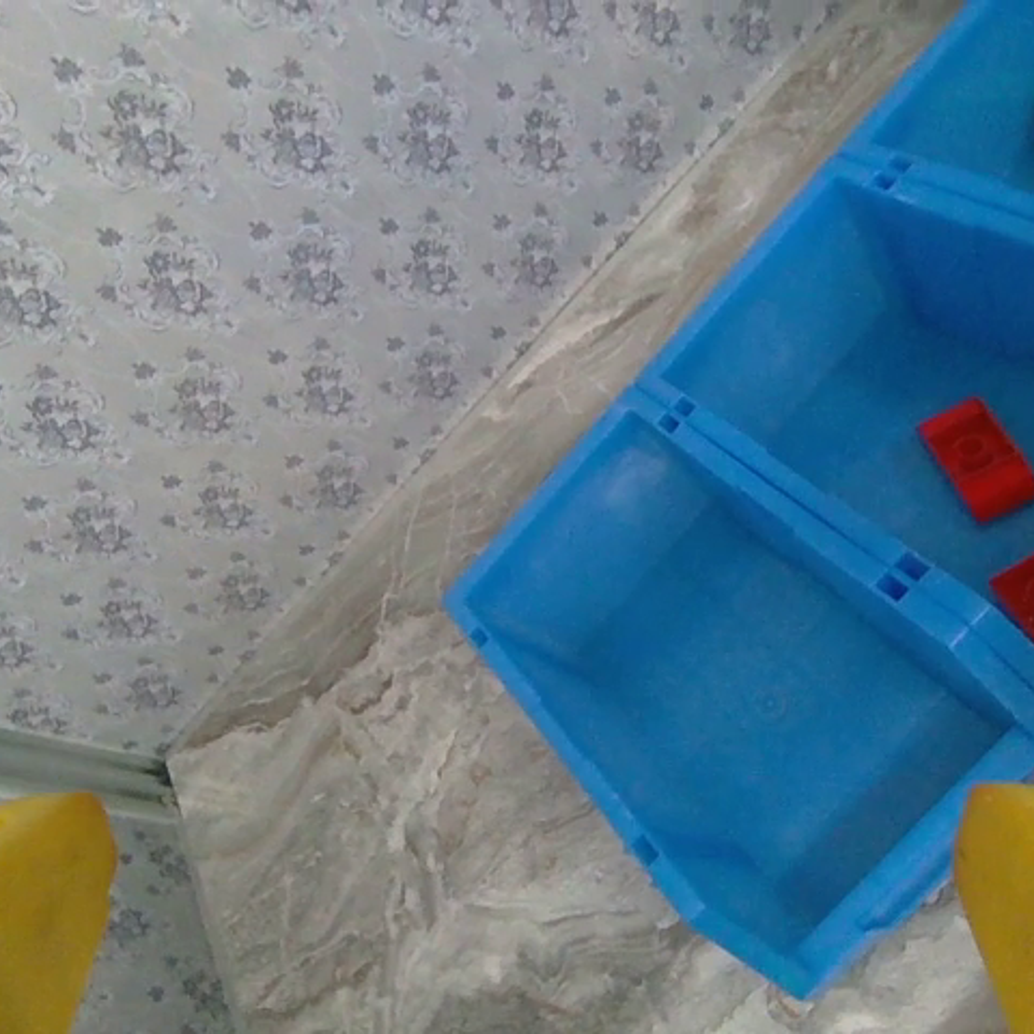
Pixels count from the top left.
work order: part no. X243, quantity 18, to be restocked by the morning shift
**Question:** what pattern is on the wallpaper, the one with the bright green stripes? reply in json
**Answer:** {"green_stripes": false, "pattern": "grey-purple floral motifs on a pale background"}

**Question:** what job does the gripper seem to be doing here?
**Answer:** probably sorting small parts into bins

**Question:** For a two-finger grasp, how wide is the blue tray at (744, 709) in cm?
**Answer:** approx. 15.3cm

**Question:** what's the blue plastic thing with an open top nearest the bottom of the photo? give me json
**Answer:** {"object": "empty storage bin"}

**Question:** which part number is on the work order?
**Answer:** the part number is X243.

